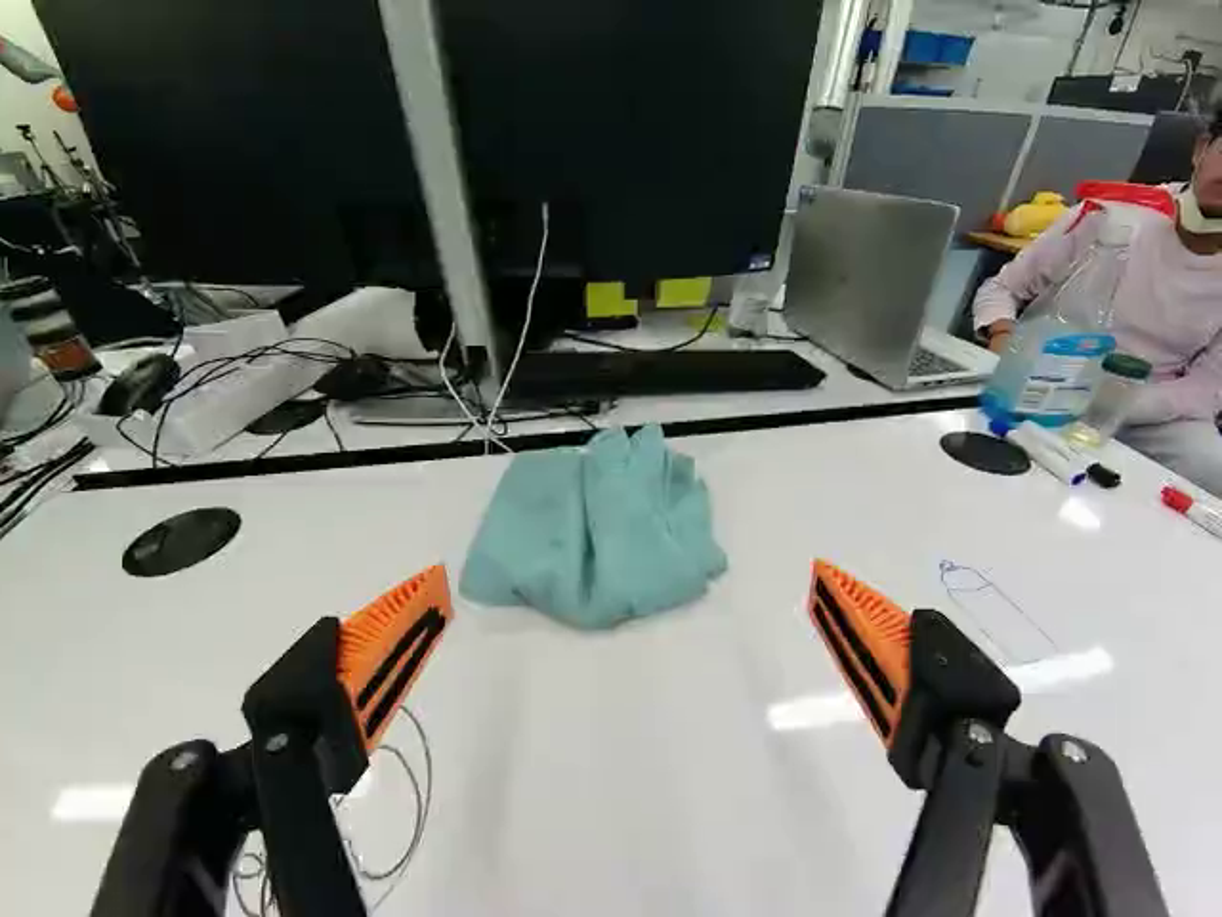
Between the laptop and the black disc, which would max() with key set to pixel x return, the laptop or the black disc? the laptop
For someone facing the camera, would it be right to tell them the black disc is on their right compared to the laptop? yes
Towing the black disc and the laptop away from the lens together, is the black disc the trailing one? yes
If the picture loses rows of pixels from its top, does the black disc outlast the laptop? yes
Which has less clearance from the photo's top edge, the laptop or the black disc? the laptop
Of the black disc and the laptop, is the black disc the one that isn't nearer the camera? no
